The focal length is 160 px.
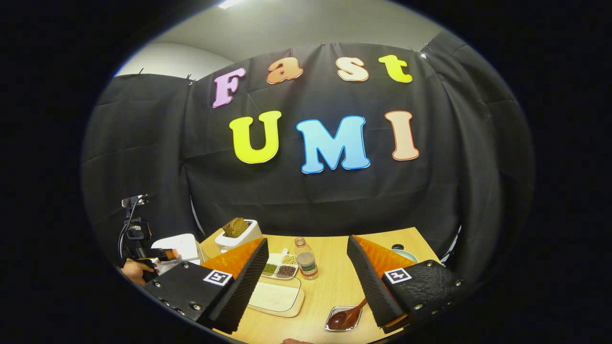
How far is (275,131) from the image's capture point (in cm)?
83.9

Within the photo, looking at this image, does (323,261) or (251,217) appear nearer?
(323,261)

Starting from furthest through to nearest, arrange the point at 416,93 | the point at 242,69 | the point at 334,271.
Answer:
the point at 242,69 > the point at 416,93 > the point at 334,271

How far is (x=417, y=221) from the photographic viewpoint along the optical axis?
0.739 m

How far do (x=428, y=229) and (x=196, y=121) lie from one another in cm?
171.4

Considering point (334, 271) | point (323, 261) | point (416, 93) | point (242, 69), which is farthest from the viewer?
point (242, 69)

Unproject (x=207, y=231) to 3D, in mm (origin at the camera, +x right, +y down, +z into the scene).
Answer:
(-786, 505, 942)

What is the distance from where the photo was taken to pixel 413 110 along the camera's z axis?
2.236 ft

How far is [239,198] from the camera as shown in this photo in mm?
921

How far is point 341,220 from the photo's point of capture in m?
0.833

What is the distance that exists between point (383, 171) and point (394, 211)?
0.273m

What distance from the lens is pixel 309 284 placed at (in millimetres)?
423

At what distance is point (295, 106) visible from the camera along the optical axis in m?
0.814

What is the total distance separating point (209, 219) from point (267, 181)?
0.588 m

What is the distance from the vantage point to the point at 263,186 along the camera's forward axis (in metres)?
0.896

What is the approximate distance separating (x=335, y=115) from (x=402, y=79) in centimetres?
57.5

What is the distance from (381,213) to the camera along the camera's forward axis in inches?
30.78

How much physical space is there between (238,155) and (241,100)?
0.400 meters

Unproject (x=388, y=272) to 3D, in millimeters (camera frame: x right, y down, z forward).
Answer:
(48, 66, 66)

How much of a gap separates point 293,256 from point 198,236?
86.9 centimetres

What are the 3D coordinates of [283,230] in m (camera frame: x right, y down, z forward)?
(-0.156, 0.397, 0.910)

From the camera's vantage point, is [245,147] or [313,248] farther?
[245,147]

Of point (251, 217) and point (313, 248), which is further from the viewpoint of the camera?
point (251, 217)
